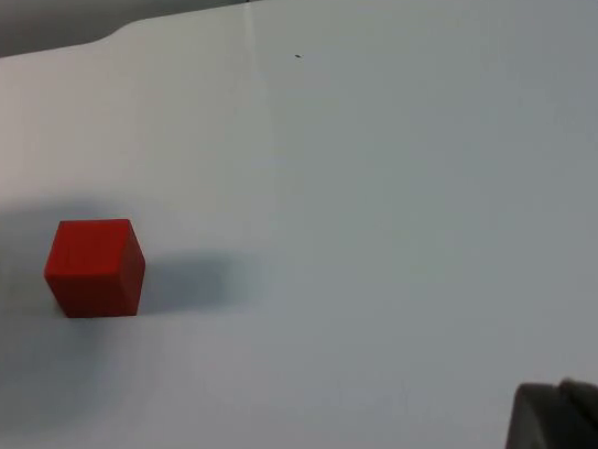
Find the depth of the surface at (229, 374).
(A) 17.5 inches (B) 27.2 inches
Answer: A
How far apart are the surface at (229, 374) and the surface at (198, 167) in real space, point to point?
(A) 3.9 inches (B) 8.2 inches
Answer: B
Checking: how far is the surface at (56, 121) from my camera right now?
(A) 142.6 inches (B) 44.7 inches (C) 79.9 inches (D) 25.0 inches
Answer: D
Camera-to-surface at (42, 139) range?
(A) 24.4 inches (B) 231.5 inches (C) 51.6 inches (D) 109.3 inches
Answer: A
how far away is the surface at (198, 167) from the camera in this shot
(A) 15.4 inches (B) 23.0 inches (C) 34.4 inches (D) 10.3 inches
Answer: B
